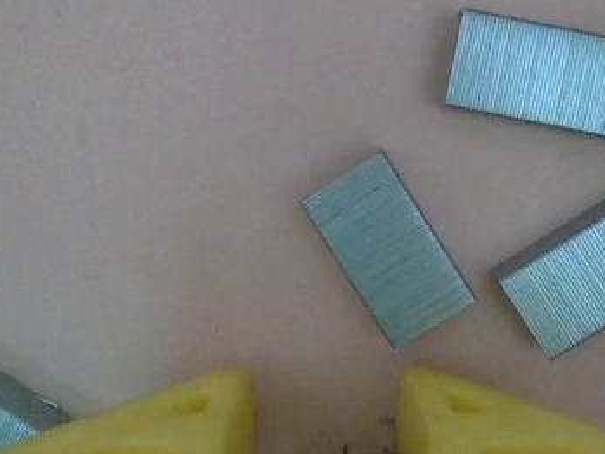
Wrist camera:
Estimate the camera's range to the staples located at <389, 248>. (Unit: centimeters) 8.7 cm, roughly.
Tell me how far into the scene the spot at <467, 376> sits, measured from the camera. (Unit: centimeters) 9.5 cm, roughly.
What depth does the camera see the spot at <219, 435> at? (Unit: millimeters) About 75 mm.
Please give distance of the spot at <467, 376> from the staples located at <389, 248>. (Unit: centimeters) Roughly 2.3 cm in a straight line.
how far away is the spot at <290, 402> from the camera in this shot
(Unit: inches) 3.9 in.
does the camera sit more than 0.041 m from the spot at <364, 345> yes
